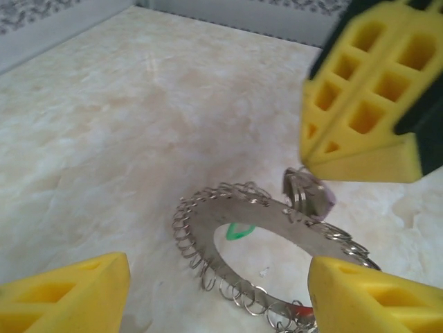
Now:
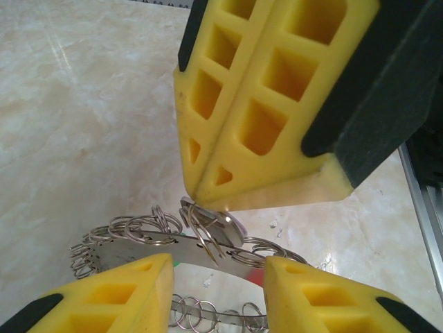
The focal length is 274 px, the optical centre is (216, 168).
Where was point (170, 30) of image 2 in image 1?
[255, 54]
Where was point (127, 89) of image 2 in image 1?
[213, 99]
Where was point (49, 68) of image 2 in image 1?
[151, 74]
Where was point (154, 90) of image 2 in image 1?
[235, 103]
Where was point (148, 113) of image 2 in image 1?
[228, 122]
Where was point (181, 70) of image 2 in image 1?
[309, 79]
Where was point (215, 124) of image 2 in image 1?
[332, 114]
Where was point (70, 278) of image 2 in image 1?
[150, 242]
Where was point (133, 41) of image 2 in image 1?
[222, 60]
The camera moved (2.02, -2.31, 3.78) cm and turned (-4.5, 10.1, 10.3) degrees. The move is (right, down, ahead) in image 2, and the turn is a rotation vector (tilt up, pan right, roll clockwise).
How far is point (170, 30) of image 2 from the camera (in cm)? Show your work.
In image 1: (255, 54)
Lens distortion: small
With the camera's turn undone = (255, 54) rotated by (4.5, -10.1, -10.3) degrees = (184, 27)
Parallax in x = 184 - 170 = 14 px
Pixels from centre = 184 - 216 = -32 px
Depth = (focal length * move right - pixels from centre * move ahead) / parallax = (274 * 2.02 - (-32) * 3.78) / 14 = (553.48 - (-120.96)) / 14 = 674.44 / 14 = 48.2 cm
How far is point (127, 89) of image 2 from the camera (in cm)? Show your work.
In image 1: (213, 99)
Lens distortion: small
With the camera's turn undone = (213, 99) rotated by (4.5, -10.1, -10.3) degrees = (149, 80)
Parallax in x = 149 - 127 = 22 px
Pixels from centre = 149 - 216 = -67 px
Depth = (focal length * move right - pixels from centre * move ahead) / parallax = (274 * 2.02 - (-67) * 3.78) / 22 = (553.48 - (-253.26)) / 22 = 806.74 / 22 = 36.7 cm
